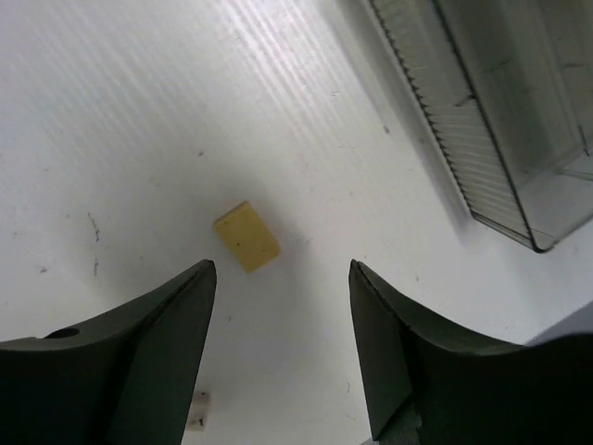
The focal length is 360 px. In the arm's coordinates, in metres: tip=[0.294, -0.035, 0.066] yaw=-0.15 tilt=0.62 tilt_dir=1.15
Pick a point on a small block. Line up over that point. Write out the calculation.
Small block: pixel (242, 229)
Where the gripper would land: (268, 234)
Error right in the image ~ -0.014 m
Error up in the image ~ 0.004 m
Image right, in the arm's axes = (cos(yaw), sin(yaw)) = (cos(-0.15), sin(-0.15)) = (0.989, -0.149)
Image up, in the arm's axes = (-sin(yaw), cos(yaw)) = (0.149, 0.989)
Move = error right * image right + error up * image up = -0.014 * (0.989, -0.149) + 0.004 * (0.149, 0.989) = (-0.013, 0.006) m
Goal = tip + move = (0.294, -0.035) + (-0.013, 0.006) = (0.281, -0.029) m
Length of the move = sqrt((-0.013)**2 + 0.006**2) = 0.014 m
Already lined up (within 0.02 m)? 0.014 < 0.02, so yes
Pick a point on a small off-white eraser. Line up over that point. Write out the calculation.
Small off-white eraser: pixel (200, 400)
Where the gripper would land: (268, 234)
Error right in the image ~ -0.043 m
Error up in the image ~ -0.110 m
Image right, in the arm's axes = (cos(yaw), sin(yaw)) = (cos(-0.15), sin(-0.15)) = (0.989, -0.149)
Image up, in the arm's axes = (-sin(yaw), cos(yaw)) = (0.149, 0.989)
Move = error right * image right + error up * image up = -0.043 * (0.989, -0.149) + (-0.110) * (0.149, 0.989) = (-0.059, -0.102) m
Goal = tip + move = (0.294, -0.035) + (-0.059, -0.102) = (0.235, -0.137) m
Length of the move = sqrt((-0.059)**2 + (-0.102)**2) = 0.118 m
Already lined up (within 0.02 m)? 0.118 >= 0.02, so no
